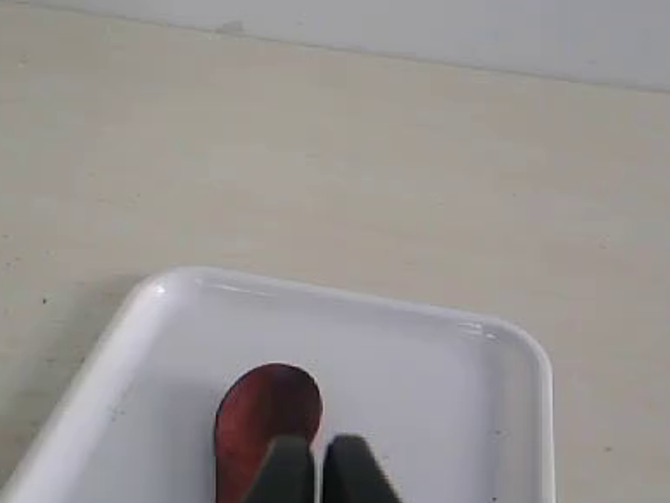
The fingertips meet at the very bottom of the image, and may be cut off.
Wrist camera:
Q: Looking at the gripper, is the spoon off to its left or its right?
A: left
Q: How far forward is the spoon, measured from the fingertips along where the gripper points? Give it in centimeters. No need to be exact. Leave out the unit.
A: 21
